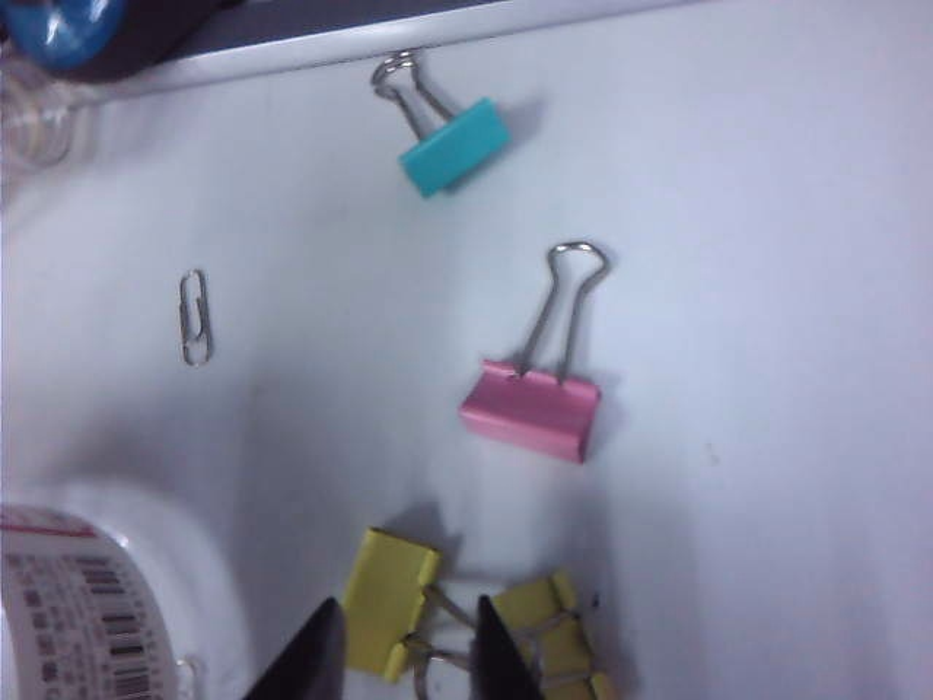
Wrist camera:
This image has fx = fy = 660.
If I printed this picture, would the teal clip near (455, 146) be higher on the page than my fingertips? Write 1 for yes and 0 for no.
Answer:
1.
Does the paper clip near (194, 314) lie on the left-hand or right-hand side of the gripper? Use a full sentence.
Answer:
To bring the tool in line with the paper clip near (194, 314), nudge it left.
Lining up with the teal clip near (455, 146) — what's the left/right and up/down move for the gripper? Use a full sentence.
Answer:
Depth aside, aligning with the teal clip near (455, 146) needs a move of 0.2 cm right and 4.0 cm up.
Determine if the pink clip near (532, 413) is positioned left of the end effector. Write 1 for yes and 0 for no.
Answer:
0
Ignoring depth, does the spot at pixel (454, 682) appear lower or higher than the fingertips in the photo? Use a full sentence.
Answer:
In the photo, the spot at pixel (454, 682) appears lower than the fingertips.
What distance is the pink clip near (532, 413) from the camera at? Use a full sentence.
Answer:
The distance from the camera to the pink clip near (532, 413) is 13.5 cm.
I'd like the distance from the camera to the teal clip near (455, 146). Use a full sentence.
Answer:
Looking through the camera, the teal clip near (455, 146) is about 15.9 cm away.
